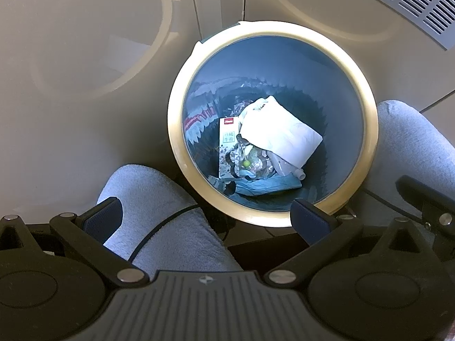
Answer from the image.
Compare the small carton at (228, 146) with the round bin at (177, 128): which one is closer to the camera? round bin
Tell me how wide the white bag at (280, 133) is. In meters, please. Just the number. 0.089
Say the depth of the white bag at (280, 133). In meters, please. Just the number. 0.506
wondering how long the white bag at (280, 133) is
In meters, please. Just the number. 0.157
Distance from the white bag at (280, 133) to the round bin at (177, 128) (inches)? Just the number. 9.8
